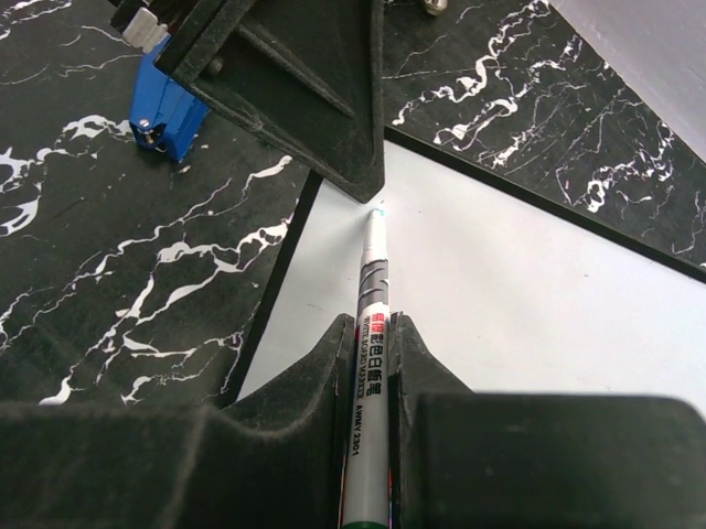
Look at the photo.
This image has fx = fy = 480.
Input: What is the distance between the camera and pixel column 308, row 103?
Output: 15.6cm from the camera.
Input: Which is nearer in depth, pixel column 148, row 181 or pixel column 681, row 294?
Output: Pixel column 681, row 294 is nearer the lens.
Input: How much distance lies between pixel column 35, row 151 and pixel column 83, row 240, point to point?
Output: approx 6.9cm
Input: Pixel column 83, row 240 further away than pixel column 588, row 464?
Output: yes
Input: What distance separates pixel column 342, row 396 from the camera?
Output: Roughly 10.5cm from the viewpoint.
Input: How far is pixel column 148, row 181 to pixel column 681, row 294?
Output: Estimated: 32.9cm.
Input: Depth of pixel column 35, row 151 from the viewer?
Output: Maybe 32.9cm.
